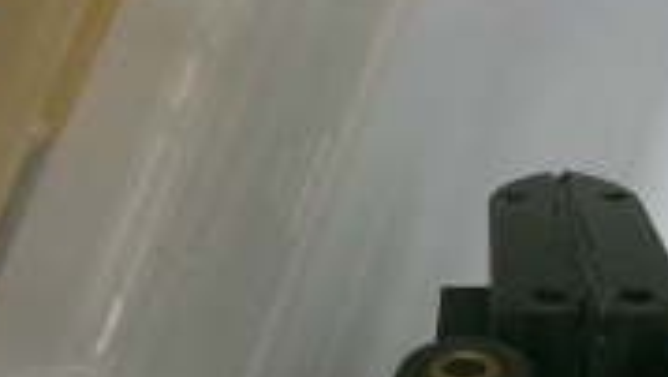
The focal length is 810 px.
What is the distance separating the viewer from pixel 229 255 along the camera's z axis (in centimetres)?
20.1

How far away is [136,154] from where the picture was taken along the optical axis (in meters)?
0.211

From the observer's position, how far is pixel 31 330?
0.207 metres

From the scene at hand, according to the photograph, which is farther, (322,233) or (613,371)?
(322,233)

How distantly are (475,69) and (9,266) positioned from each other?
0.398 ft

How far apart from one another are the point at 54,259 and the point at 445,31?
0.109 meters

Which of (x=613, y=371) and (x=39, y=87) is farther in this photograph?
(x=39, y=87)

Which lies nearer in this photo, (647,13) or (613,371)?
(613,371)

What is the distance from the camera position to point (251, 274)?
19.9cm

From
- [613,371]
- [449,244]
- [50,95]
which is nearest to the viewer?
[613,371]

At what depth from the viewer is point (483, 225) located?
19.1cm

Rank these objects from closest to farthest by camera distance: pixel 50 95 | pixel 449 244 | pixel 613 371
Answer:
pixel 613 371, pixel 449 244, pixel 50 95

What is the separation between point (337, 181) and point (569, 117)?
58 mm

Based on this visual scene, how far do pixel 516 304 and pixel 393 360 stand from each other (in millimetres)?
108

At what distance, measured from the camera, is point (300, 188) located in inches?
7.92

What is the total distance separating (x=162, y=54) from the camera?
21.4 cm

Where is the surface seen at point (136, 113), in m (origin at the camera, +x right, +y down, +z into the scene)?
(-0.046, -0.017, 0.213)

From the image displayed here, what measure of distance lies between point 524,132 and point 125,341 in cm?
10.7

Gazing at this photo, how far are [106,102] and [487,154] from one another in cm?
9.3

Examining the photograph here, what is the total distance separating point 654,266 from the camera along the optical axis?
0.090m

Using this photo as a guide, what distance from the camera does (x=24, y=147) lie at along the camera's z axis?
213mm

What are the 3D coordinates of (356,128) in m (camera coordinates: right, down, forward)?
(0.006, -0.014, 0.201)

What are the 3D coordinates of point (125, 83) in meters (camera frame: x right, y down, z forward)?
(-0.049, -0.025, 0.215)
